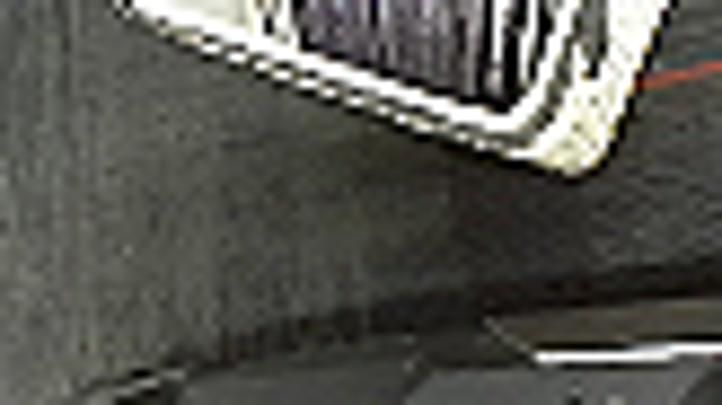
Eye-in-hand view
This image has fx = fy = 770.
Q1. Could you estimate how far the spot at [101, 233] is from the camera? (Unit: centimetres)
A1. Depth: 85.3 centimetres.

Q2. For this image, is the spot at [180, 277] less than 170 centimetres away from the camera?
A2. yes

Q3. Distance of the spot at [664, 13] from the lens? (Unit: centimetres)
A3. Roughly 58.7 centimetres.

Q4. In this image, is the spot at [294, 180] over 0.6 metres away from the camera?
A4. yes

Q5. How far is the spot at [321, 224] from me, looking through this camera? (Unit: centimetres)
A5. Maybe 72.1 centimetres.

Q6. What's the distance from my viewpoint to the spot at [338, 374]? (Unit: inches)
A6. 17.9 inches.

